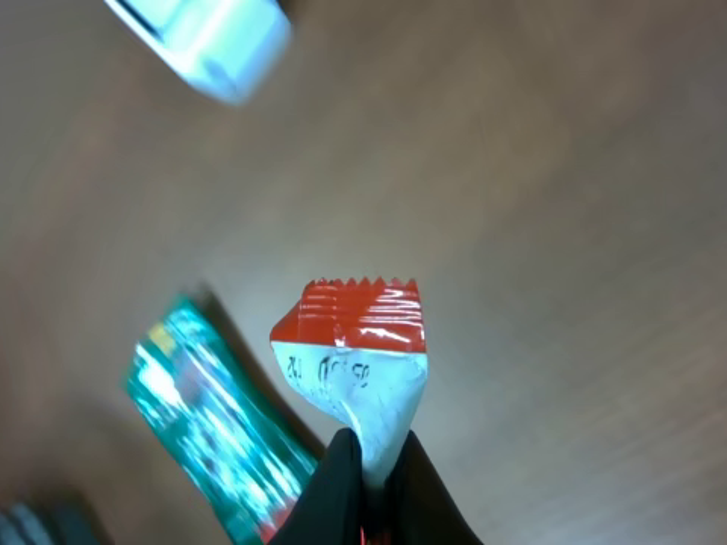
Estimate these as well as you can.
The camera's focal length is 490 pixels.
Input: Does the point at (194,500) appear deeper in the image than the point at (405,218)? (Y/N)
Output: Y
Input: Is it the point at (144,150) or the point at (623,297) that's closer to the camera?
Output: The point at (623,297)
Input: Using depth, how far is the point at (379,421) from the point at (402,40), in centimeters? Round it.
Output: 34 centimetres
Input: What's the distance between the point at (683,339) and the point at (623,297), in centimeters? Round it.
Output: 4 centimetres
Input: the depth at the point at (379,421), in centimeters? Round it.
Output: 8 centimetres
